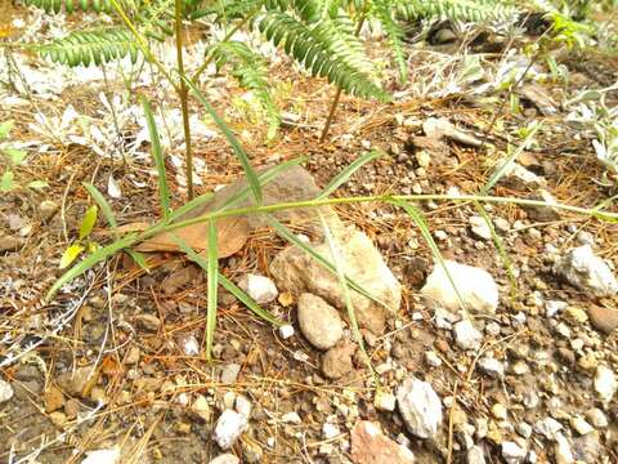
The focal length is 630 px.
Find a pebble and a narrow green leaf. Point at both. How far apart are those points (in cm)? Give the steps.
Pebble: pixel (420, 407), depth: about 44.9 cm
Narrow green leaf: pixel (211, 289), depth: about 41.9 cm
Offset across the image: about 16.9 cm
Depth offset = 44.9 - 41.9 = 3.0 cm
Distance = sqrt(offset across the image^2 + depth offset^2) = sqrt(16.9^2 + 3.0^2) = 17.2 cm
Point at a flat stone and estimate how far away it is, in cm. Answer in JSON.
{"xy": [319, 321], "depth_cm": 47.9}
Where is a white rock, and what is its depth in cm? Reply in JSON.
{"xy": [465, 285], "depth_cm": 51.3}
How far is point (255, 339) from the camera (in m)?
0.48
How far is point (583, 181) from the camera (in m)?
0.62
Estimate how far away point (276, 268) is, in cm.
50.8
